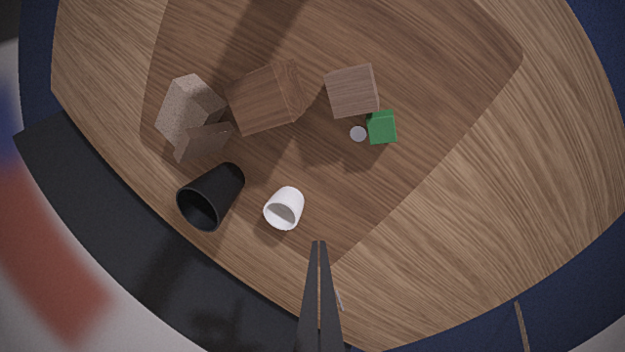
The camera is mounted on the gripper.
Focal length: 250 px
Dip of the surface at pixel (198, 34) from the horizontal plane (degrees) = 0
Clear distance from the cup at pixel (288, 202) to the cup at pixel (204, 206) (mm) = 43
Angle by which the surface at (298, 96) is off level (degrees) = 90
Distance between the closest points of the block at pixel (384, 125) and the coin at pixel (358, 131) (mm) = 5
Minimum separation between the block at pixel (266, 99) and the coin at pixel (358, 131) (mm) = 53
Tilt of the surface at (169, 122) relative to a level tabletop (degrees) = 0
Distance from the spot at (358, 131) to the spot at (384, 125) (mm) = 43
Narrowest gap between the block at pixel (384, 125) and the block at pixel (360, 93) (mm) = 10
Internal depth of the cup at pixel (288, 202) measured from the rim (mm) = 32
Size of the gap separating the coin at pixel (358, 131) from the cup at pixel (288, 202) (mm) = 106
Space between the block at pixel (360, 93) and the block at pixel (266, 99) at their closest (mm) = 34
